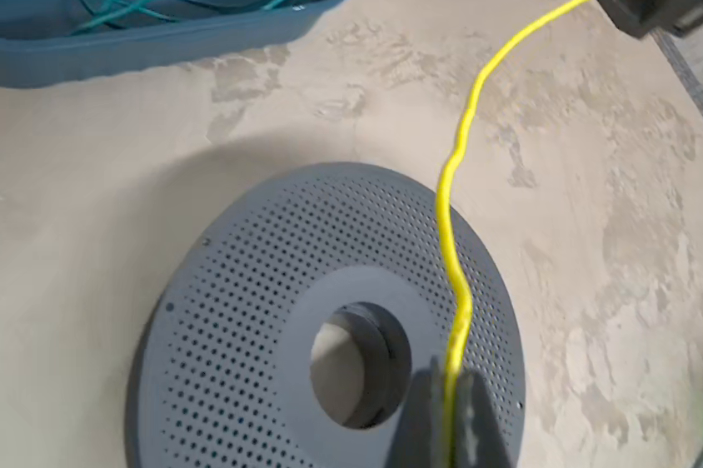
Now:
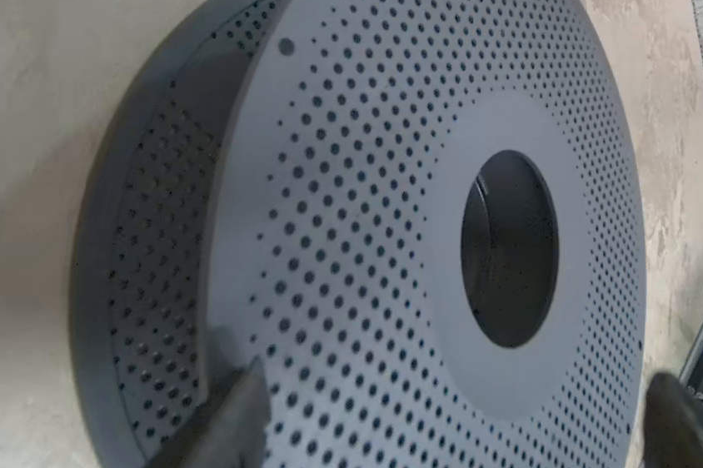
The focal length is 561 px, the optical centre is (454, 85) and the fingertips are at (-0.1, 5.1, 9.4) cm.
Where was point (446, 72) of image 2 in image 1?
[282, 277]
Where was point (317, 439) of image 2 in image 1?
out of view
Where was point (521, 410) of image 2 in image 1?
[373, 466]
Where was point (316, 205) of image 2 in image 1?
[194, 378]
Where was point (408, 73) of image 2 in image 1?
[251, 289]
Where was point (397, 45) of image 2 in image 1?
[242, 277]
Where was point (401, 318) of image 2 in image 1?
[261, 425]
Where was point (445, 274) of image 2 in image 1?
[298, 394]
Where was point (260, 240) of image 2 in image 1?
[159, 415]
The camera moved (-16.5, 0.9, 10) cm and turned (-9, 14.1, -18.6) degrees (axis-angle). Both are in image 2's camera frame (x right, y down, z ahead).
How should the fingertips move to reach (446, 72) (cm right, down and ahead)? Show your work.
Same point in image 1: (282, 277)
Lens distortion: small
Without the rotation = (282, 277) rotated by (9, -14.1, 18.6) degrees = (81, 108)
Shift in x = 81 - 446 = -365 px
Pixels from centre = 81 - 454 = -373 px
Depth = (focal length × move right - pixels from centre × move ahead) / shift = (561 × (-16.5) - (-373) × 10) / (-365) = (-9256.5 - (-3730)) / (-365) = -5526.5 / (-365) = 15.1 cm
Right of the camera = (x - centre x) × depth / focal length = (446 - 454) × 15.1 / 561 = -0.2 cm
Down from the camera = (y - centre y) × depth / focal length = (72 - 85) × 15.1 / 561 = -0.3 cm
From the fingertips = (right, down, depth) - fingertips = (-0.2, -0.3, 15.1) - (-0.1, 5.1, 9.4) = (-0.1, -5.4, 5.7) cm
If I closed now, would that point be between the fingertips? no
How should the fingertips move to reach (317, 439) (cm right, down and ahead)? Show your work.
Same point in image 1: out of view, so can't triangulate
Depth ≈ 10.8 cm
Right of the camera ≈ -2.6 cm
Down from the camera ≈ 6.4 cm
From the fingertips = (right, down, depth) - fingertips = (-2.6, 6.4, 10.8) - (-0.1, 5.1, 9.4) = (-2.5, 1.3, 1.4) cm
If I closed now, would that point be between the fingertips? maybe
